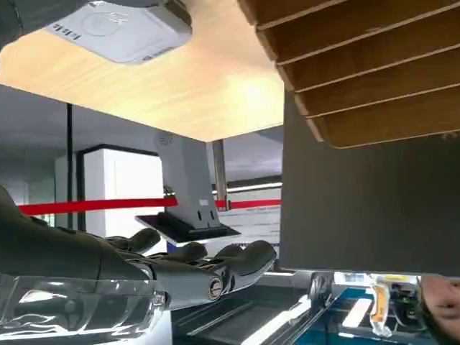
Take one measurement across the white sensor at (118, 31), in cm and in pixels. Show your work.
Physical span ≈ 11.6 cm
Edge pixels: (47, 29), (189, 34)
Span in pixels = √((189 - 47)² + (34 - 29)²) = 142 px
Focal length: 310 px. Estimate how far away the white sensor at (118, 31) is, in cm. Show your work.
Depth = focal length · physical span / span in pixels = 310 · 11.6 / 142 = 25.3 cm
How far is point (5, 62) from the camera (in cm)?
33.1
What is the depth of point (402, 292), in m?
1.864
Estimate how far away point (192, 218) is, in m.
1.447
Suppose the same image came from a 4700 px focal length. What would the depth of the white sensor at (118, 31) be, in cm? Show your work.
Depth = focal length · physical span / span in pixels = 4700 · 11.6 / 142 = 383.9 cm
